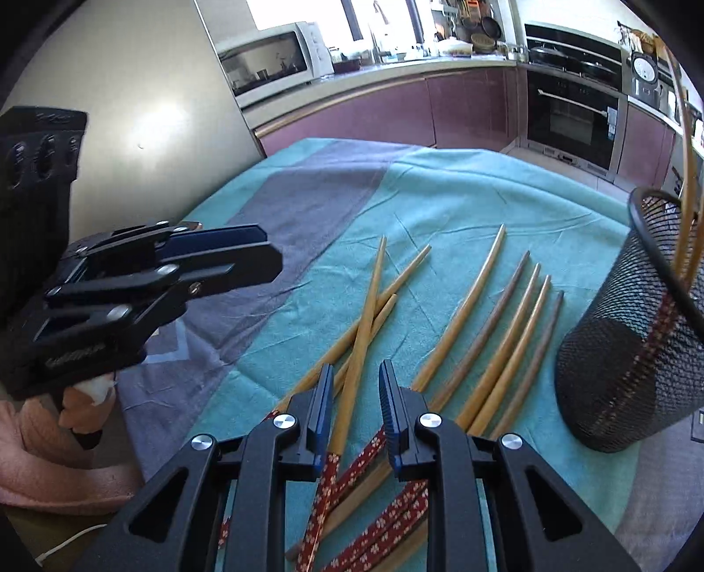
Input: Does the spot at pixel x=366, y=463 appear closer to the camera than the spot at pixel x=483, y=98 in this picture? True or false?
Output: True.
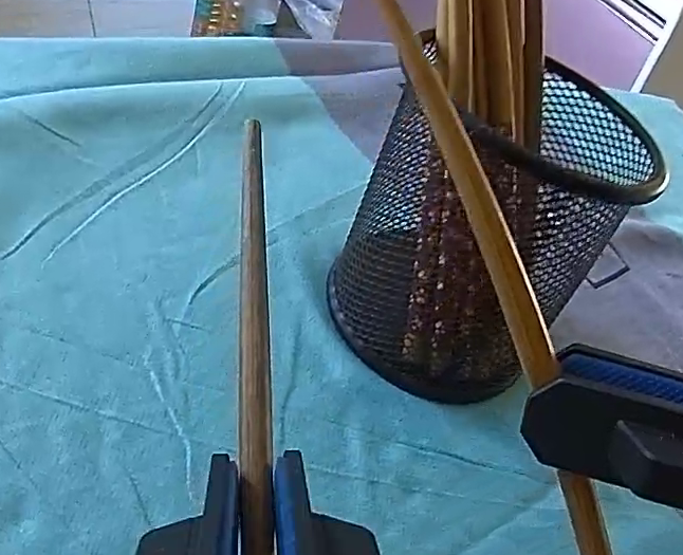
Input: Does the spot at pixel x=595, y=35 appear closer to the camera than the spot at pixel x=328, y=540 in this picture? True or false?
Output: False.
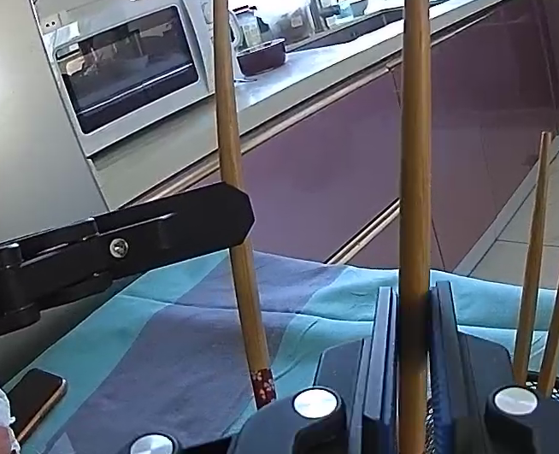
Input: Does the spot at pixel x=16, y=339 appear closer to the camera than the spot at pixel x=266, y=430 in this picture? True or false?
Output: False.
